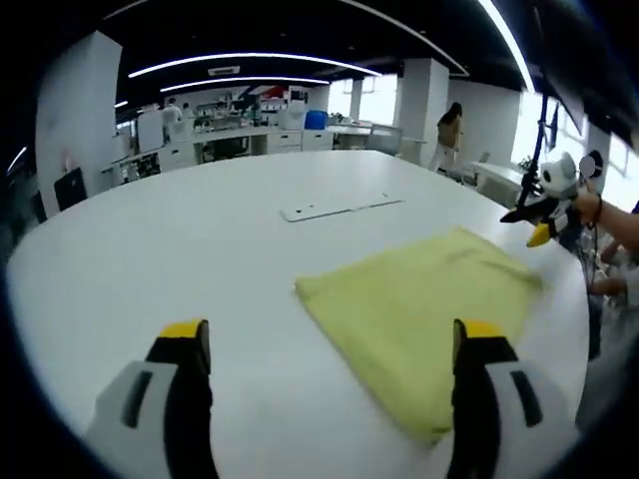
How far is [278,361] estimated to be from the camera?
0.524 feet

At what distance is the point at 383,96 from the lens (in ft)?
15.293

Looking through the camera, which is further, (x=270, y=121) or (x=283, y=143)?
(x=270, y=121)

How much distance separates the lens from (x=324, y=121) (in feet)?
7.676

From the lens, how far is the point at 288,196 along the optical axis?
1.537 ft

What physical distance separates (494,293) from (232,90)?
7247 millimetres

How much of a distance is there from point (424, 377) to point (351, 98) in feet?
22.951

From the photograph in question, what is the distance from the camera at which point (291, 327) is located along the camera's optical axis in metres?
0.193

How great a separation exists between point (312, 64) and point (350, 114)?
203.8 centimetres

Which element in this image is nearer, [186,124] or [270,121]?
[186,124]

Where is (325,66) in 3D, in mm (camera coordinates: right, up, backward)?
(-80, 5107, -4838)

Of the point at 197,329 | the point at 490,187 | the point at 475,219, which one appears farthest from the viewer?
the point at 490,187

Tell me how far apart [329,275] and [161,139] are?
7.426 ft

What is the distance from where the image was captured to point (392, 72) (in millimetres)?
4136

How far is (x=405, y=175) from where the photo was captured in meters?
0.729

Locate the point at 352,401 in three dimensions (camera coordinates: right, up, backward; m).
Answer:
(0.020, -0.135, -0.132)

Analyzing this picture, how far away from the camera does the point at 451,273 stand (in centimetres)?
26.9
